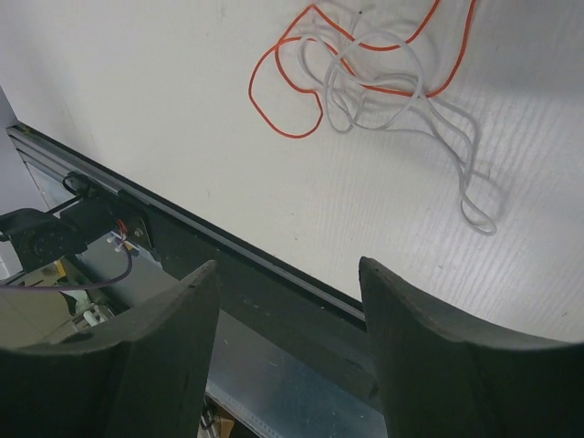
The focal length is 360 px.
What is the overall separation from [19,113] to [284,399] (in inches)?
25.71

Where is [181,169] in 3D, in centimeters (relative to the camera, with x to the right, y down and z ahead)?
(-12.5, -6.1, 39.8)

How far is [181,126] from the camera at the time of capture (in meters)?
0.356

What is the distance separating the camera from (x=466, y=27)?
177mm

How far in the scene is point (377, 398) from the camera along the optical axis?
406mm

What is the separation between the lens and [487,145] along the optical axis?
0.201 metres

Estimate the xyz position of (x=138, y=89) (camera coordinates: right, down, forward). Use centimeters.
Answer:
(-16.0, -13.8, 36.4)

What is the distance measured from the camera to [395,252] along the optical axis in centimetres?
28.1

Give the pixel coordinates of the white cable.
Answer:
(410, 50)

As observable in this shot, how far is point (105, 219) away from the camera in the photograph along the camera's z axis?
1.776 feet

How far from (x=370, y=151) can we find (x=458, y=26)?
0.293 ft

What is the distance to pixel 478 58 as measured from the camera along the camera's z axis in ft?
0.594

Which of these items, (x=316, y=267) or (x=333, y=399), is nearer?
(x=316, y=267)

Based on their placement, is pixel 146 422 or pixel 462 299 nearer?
pixel 146 422

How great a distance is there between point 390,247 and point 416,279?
34 mm

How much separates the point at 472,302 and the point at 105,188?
51.8 cm

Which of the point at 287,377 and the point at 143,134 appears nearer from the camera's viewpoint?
the point at 143,134

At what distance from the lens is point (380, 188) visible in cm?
25.8
